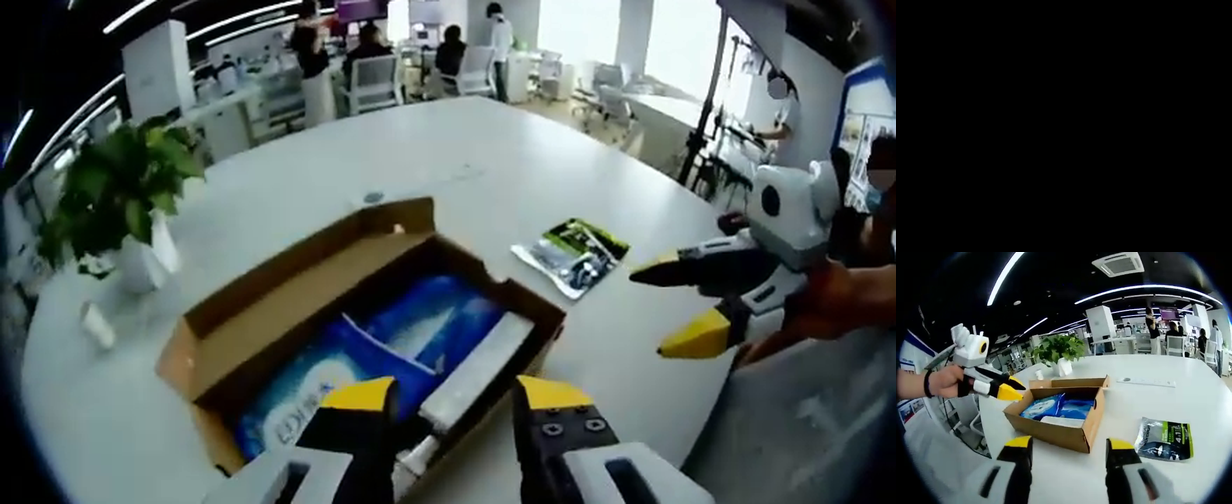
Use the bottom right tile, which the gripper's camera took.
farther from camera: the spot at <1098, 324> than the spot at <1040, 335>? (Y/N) N
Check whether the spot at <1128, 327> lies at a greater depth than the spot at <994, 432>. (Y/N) Y
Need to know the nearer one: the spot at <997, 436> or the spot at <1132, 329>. spot at <997, 436>
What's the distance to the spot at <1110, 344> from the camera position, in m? 4.30
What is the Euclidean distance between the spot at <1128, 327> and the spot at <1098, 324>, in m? 1.55
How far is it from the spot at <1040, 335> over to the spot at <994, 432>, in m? 6.38
